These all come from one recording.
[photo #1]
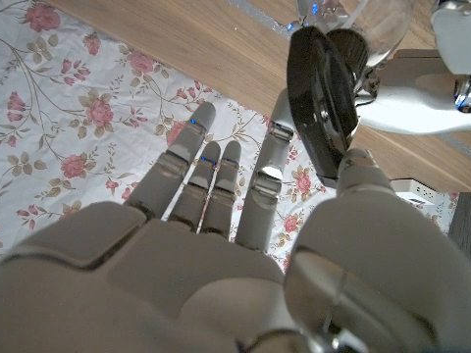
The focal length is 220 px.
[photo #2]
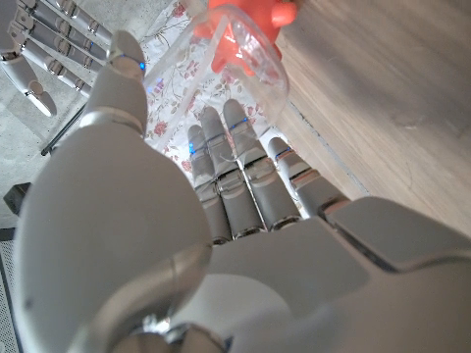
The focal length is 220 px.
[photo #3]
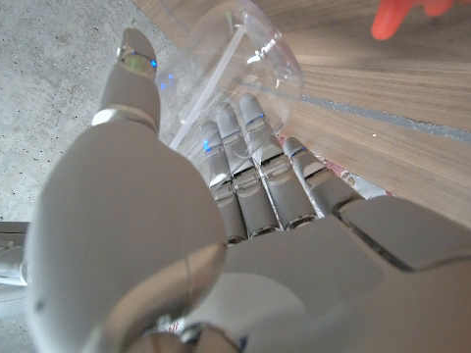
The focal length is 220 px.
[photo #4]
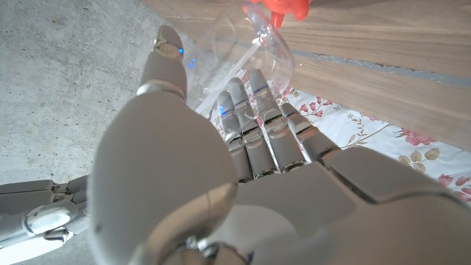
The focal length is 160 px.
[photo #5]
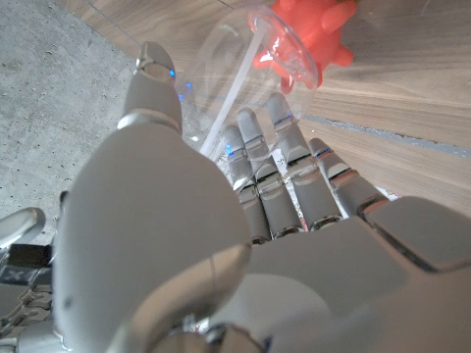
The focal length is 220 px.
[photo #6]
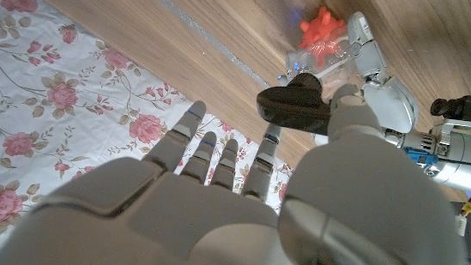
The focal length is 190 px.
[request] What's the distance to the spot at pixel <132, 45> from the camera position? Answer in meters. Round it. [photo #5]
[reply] Roughly 0.54 m.
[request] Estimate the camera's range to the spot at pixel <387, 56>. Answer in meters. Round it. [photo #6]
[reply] The spot at pixel <387, 56> sits about 0.31 m away.
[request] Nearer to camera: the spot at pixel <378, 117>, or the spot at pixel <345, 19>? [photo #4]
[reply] The spot at pixel <345, 19> is nearer.
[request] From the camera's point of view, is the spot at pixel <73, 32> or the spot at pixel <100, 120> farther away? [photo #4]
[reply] That's the spot at pixel <100, 120>.
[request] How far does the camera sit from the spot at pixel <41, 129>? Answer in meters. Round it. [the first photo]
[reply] 0.48 m or so.
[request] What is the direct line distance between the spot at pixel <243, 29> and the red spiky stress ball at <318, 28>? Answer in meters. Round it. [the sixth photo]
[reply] 0.13 m or so.
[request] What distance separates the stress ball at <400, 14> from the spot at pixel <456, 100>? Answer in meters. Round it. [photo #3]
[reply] Just about 0.13 m.
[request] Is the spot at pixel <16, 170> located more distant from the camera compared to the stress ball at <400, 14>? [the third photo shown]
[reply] Yes.
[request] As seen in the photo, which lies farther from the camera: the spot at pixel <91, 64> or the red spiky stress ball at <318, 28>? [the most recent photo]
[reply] The spot at pixel <91, 64>, I'd say.
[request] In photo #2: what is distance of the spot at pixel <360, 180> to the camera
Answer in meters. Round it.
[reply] Its depth is about 0.27 m.
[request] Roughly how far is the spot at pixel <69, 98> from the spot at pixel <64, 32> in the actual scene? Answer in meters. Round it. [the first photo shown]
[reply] 0.13 m
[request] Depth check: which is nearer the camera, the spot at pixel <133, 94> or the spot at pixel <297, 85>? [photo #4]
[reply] The spot at pixel <297, 85>, I think.
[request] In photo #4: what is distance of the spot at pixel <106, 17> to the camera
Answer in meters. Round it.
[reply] About 0.56 m.
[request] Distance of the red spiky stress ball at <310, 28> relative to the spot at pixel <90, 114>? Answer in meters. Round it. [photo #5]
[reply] Straight line: 0.74 m.
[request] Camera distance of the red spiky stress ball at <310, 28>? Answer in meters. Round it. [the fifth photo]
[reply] It's 0.13 m away.
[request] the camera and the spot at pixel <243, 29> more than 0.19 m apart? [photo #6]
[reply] Yes.
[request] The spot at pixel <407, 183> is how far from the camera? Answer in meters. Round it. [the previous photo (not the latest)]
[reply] It's about 0.36 m away.
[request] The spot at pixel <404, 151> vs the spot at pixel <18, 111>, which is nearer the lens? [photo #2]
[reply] Should be the spot at pixel <404, 151>.
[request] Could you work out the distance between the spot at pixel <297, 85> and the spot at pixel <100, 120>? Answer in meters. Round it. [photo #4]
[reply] Around 0.79 m.
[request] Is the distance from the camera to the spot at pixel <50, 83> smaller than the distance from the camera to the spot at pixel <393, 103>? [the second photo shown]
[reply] No.
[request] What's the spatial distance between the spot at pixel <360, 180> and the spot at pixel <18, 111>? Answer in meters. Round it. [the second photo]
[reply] That's roughly 1.10 m.
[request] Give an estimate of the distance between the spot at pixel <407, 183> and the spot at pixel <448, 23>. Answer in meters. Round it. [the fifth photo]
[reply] It's about 0.31 m.
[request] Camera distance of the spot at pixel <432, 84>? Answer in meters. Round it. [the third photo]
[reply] Estimated at 0.18 m.
